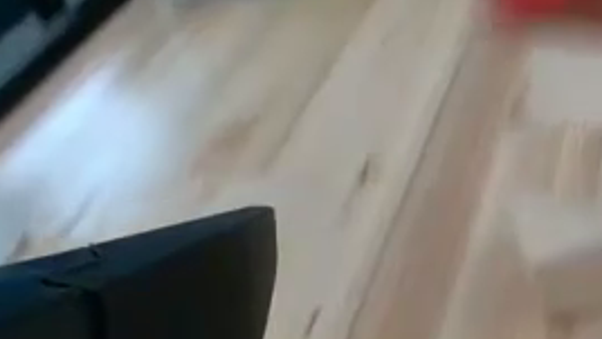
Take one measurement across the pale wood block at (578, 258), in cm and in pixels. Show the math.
Actual span ≈ 3.3 cm
Opposite edges: (574, 207), (584, 312)
Apparent span = √((584 − 574)² + (312 − 207)²) = 105 px
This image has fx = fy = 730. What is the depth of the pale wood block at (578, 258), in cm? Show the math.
Depth = focal length × actual span ÷ apparent span = 730 × 3.3 ÷ 105 = 22.9 cm
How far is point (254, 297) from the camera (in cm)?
9.7
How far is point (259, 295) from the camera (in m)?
0.099
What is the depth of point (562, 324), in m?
0.231
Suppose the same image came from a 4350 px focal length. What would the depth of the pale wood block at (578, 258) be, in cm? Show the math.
Depth = focal length × actual span ÷ apparent span = 4350 × 3.3 ÷ 105 = 136.7 cm
